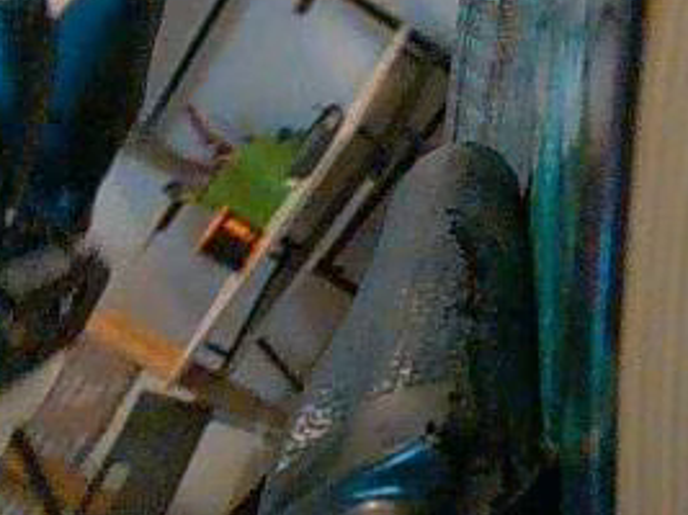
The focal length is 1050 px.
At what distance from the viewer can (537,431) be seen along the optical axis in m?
0.065

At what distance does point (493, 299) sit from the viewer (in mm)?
69

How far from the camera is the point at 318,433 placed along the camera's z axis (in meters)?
0.066

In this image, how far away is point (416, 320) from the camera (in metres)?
0.068

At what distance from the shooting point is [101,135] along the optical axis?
0.810 feet

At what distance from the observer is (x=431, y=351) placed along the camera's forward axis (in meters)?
0.066

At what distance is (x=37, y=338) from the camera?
0.867ft
